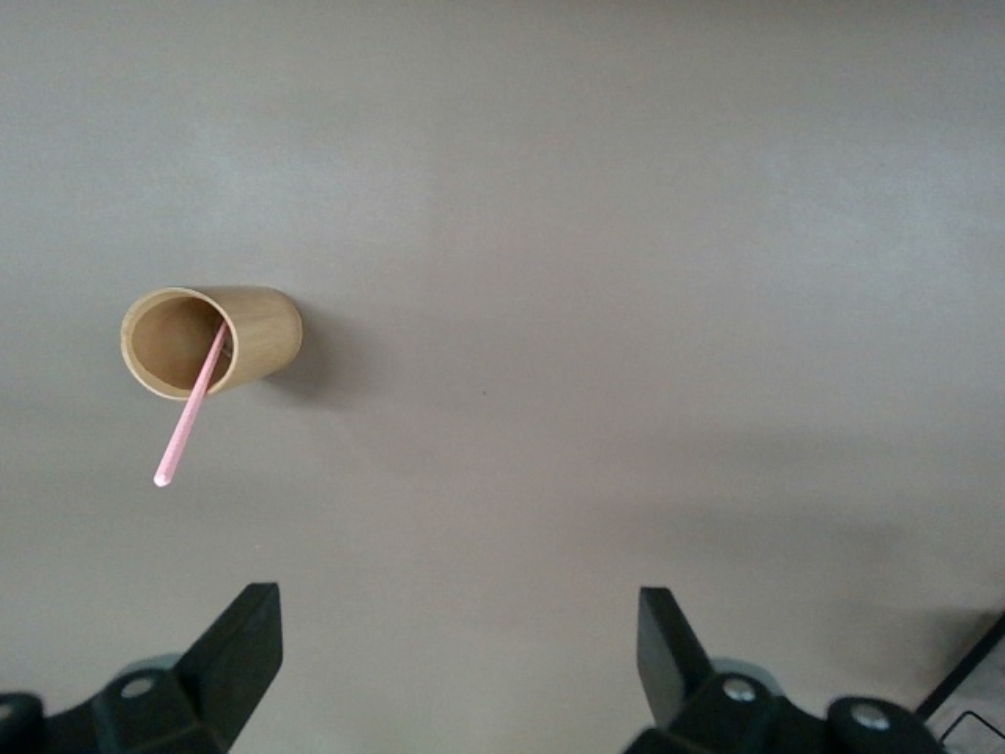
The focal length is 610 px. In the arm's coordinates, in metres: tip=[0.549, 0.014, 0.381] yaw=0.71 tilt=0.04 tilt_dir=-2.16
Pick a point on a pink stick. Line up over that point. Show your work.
Pink stick: at (192, 413)
Spot straight below the gripper: (507, 391)
Offset right in the picture ≈ -0.203 m
Offset up in the picture ≈ 0.009 m, ignoring height (the point only appears below the landing spot because of the viewpoint)
Picture right, in the arm's axes = (cos(yaw), sin(yaw)) = (cos(0.71), sin(0.71)) = (0.758, 0.652)
Picture up, in the arm's axes = (-sin(yaw), cos(yaw)) = (-0.652, 0.758)
Move = offset right × picture right + offset up × picture up = -0.203 × (0.758, 0.652) + 0.009 × (-0.652, 0.758) = (-0.160, -0.126) m
New position = tip + move = (0.549, 0.014) + (-0.160, -0.126) = (0.389, -0.112) m
Length of the move = √((-0.160)² + (-0.126)²) = 0.204 m
Already lined up (within 0.02 m)? 0.204 ≥ 0.02, so no
